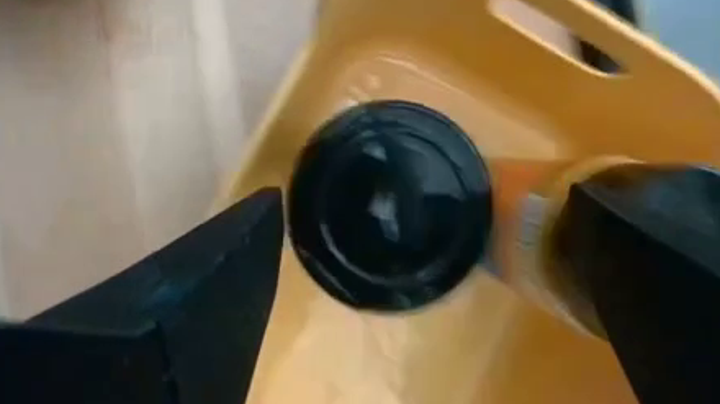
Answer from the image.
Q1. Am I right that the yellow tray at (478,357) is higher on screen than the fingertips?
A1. No.

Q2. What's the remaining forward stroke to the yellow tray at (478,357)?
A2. The yellow tray at (478,357) is 0.075 metres ahead.

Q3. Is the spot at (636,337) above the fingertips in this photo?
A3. No.

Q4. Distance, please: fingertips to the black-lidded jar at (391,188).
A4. 0.008 metres away.

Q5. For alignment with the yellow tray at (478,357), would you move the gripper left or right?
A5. Right.

